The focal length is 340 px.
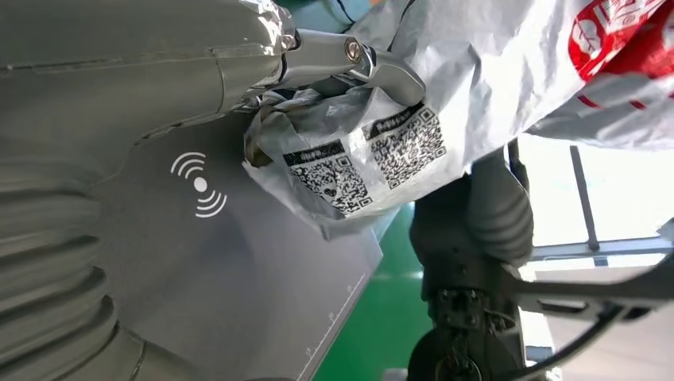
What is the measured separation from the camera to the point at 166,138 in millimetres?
270
